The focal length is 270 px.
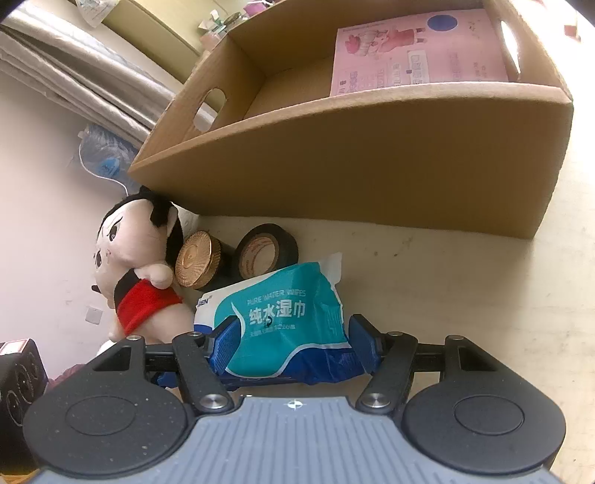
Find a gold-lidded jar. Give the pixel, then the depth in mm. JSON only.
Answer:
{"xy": [199, 260], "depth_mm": 241}

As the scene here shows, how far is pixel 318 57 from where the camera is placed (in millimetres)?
330

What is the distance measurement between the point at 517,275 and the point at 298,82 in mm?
350

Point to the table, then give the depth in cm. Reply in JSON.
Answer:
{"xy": [465, 290], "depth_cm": 14.6}

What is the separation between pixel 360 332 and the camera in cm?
11.1

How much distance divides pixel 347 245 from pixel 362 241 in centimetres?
1.2

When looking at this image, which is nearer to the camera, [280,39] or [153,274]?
[153,274]

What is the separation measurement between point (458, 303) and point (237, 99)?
15.05 inches

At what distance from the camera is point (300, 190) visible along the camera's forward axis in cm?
18.4

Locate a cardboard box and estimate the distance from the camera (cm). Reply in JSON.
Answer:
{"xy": [353, 164], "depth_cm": 13.4}

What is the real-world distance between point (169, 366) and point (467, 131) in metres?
0.137

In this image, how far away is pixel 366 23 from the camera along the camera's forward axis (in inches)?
9.91

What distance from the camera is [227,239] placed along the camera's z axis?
28.9 cm

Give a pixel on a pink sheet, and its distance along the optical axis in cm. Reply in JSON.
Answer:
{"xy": [420, 52], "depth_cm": 20.3}

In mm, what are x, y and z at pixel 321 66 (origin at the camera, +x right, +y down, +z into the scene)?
(35, -256, 324)

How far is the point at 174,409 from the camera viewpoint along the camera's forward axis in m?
0.050

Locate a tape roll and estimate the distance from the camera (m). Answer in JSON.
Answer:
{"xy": [266, 251], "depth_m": 0.238}

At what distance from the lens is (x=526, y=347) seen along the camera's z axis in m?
0.111

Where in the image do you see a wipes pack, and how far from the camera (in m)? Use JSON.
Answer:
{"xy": [286, 327], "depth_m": 0.128}

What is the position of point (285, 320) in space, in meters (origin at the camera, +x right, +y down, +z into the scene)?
(-0.005, 0.032, 0.129)

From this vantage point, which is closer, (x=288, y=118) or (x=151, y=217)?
(x=288, y=118)

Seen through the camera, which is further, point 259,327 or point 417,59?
point 417,59

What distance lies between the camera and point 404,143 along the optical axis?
0.106 m
